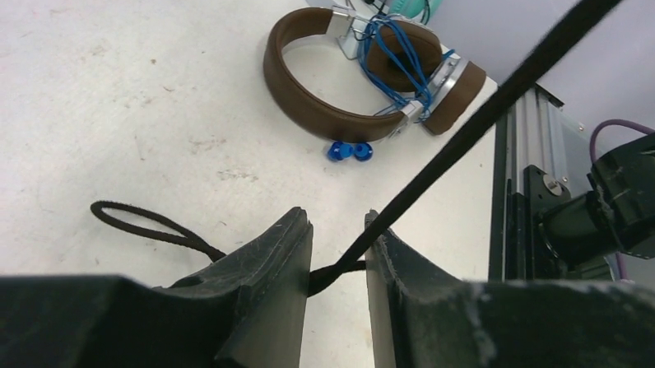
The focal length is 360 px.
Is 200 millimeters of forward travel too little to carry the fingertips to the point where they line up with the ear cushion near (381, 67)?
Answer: yes
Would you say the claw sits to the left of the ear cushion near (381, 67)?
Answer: yes
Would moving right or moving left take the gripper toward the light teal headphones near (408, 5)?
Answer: right
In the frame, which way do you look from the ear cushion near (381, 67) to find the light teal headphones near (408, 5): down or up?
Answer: up
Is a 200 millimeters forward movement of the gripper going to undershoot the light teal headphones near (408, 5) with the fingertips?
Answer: yes
